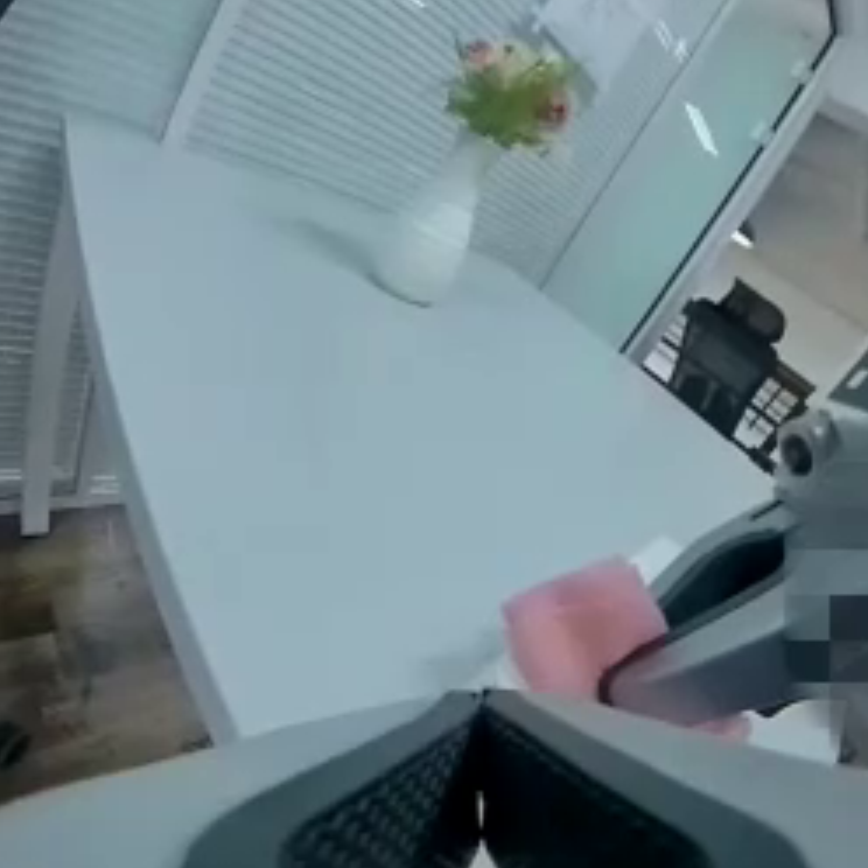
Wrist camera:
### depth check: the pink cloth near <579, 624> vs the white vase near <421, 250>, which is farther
The white vase is more distant.

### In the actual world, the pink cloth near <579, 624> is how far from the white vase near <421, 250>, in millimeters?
Best guess: 494 millimeters.

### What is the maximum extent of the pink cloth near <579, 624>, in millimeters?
Best guess, 55 millimeters.

